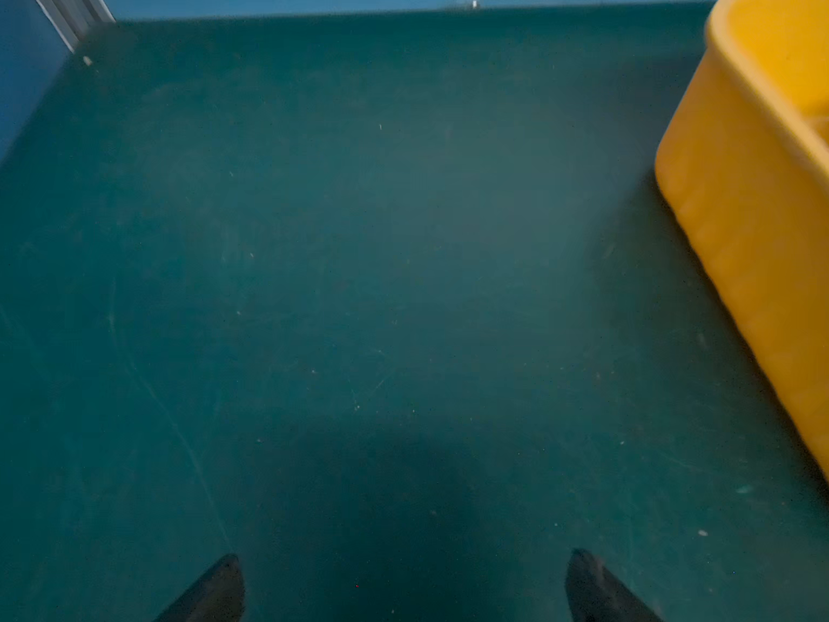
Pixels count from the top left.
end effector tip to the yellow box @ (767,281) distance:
16.8 centimeters
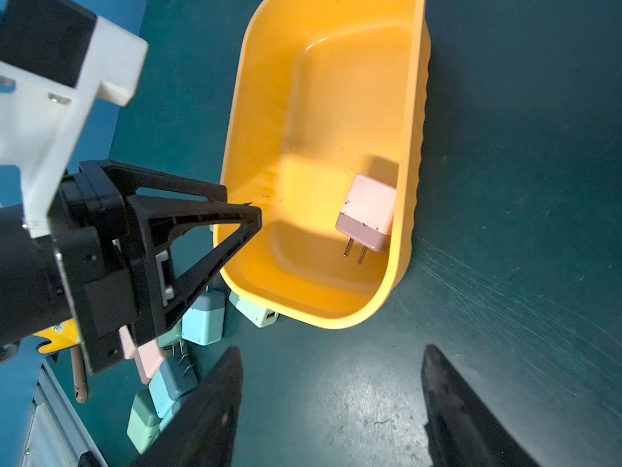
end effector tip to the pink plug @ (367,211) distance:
14.5 centimeters
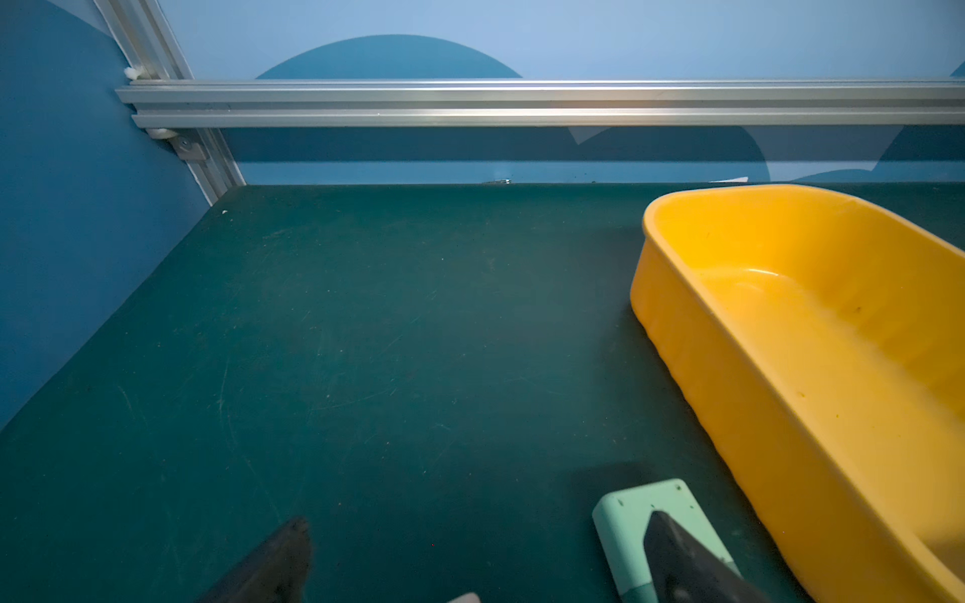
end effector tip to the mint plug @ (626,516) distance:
8.3 centimeters
